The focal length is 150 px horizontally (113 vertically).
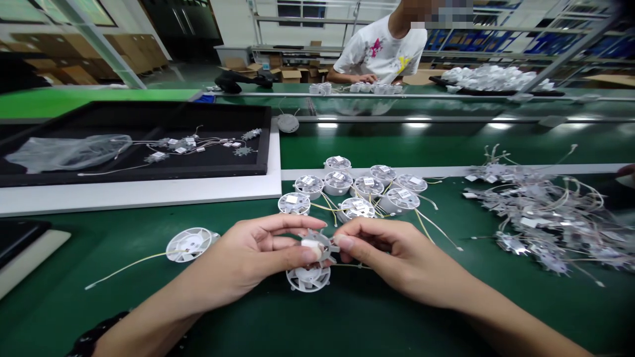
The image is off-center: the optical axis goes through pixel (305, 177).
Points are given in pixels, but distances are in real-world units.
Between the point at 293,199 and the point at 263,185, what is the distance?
80 mm

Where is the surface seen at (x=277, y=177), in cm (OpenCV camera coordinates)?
(-5.4, 0.0, 30.0)

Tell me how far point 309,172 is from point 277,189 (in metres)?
0.097

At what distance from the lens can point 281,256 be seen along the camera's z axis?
0.124 metres

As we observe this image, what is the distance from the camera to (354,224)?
0.147m

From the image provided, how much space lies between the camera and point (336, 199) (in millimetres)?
293

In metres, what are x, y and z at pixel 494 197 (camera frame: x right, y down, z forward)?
(0.347, 0.048, 0.280)

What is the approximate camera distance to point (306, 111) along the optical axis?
60.8 centimetres

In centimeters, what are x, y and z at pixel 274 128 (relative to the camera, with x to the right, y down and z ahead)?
(-9.3, -19.7, 46.7)

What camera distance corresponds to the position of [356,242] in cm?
14.0

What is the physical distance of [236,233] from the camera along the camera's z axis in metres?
0.132

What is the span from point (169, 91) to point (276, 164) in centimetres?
79.3

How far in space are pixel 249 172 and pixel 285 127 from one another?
23.5 centimetres

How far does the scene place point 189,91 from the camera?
701 millimetres

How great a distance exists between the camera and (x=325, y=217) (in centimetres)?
26.7

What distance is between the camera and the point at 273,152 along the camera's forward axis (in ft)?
1.202
